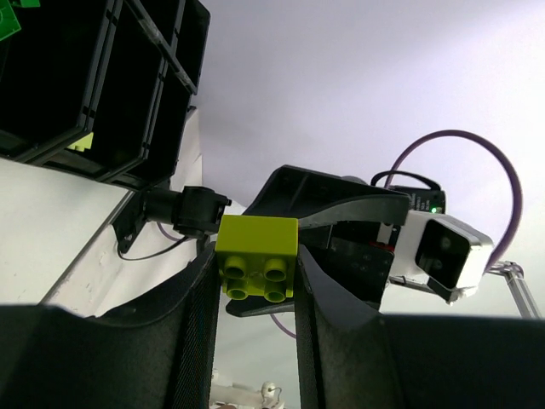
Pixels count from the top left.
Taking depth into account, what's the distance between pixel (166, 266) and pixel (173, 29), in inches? Approximately 22.4 inches.
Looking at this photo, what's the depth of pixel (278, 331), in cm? Approximately 163.3 centimeters.
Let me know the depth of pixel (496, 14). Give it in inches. Approximately 22.2 inches.
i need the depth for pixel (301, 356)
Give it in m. Approximately 0.105 meters.
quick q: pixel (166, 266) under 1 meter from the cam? Yes.
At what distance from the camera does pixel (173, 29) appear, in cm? Approximately 41.2 centimeters.
